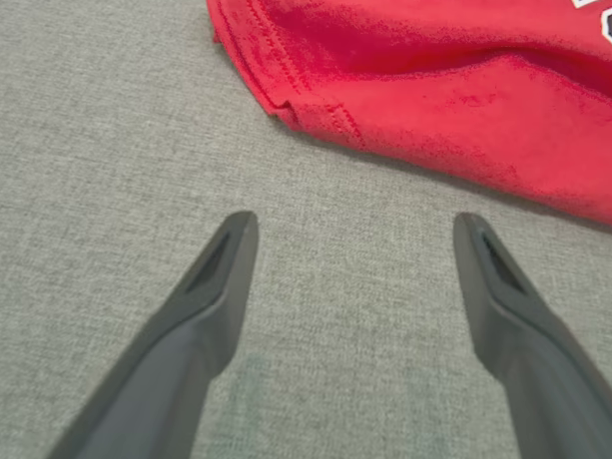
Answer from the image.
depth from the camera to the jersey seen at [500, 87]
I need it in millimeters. 184 mm or so.
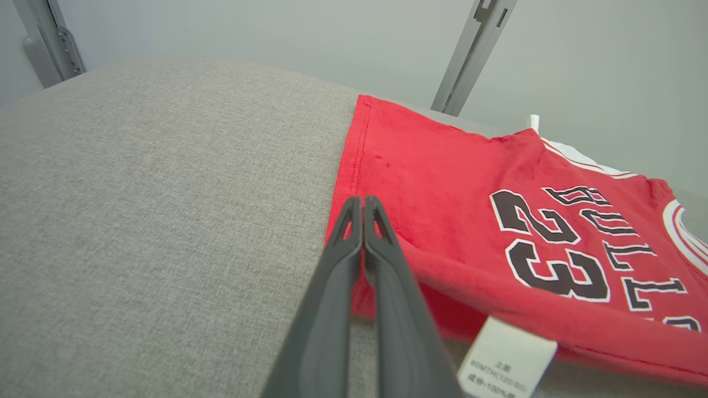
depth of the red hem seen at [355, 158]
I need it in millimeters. 236 mm or so.
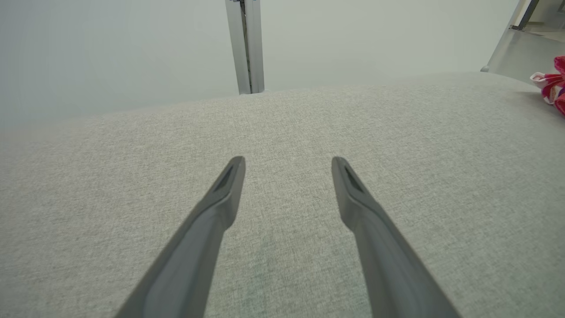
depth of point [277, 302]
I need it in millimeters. 116 mm or so.
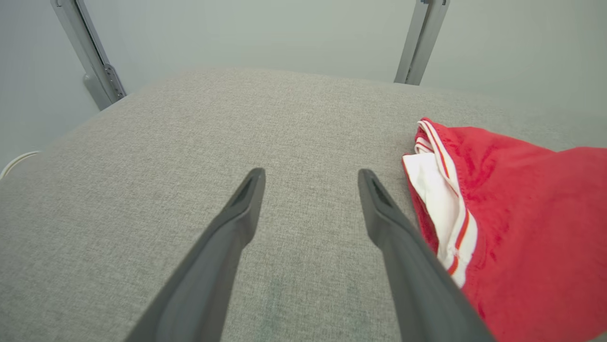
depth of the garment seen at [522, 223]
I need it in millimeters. 151 mm or so.
